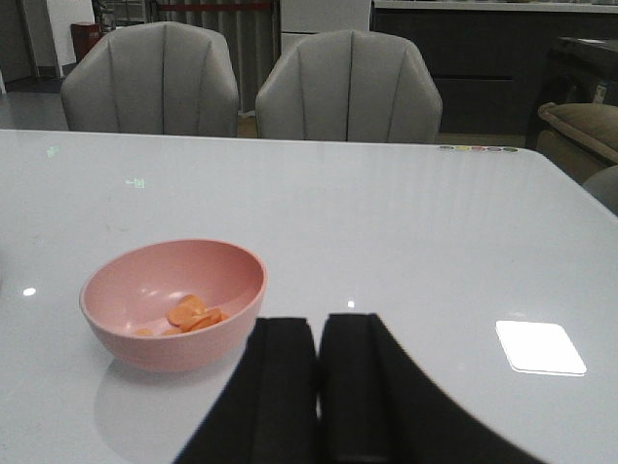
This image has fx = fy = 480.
Question: camera distance: the surface at (494, 339) less than the surface at (555, 78)?
(A) No
(B) Yes
Answer: B

Question: camera distance: the surface at (360, 35) less than the surface at (132, 372)?
(A) No
(B) Yes
Answer: A

Question: Tell me the distance between the surface at (494, 339) and the surface at (132, 372).
(A) 0.2 meters
(B) 0.3 meters
Answer: B

Question: So how far away from us is the surface at (187, 93) in this picture?
(A) 0.9 meters
(B) 1.3 meters
Answer: B

Question: From the viewpoint of this shot, is the surface at (194, 60) under 3 meters away?
(A) No
(B) Yes
Answer: B

Question: In this picture, how far from the camera is the surface at (407, 71)?
(A) 1.2 meters
(B) 2.7 meters
Answer: A

